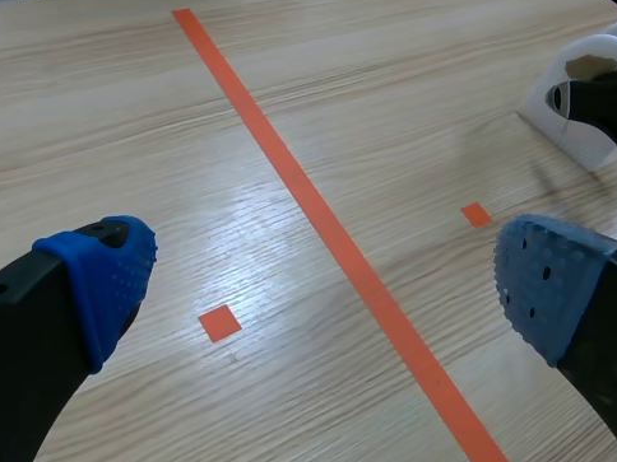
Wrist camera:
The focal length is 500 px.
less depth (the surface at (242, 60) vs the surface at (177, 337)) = surface at (177, 337)
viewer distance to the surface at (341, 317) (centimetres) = 32.4
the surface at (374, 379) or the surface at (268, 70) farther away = surface at (268, 70)
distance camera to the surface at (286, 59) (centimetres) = 47.3
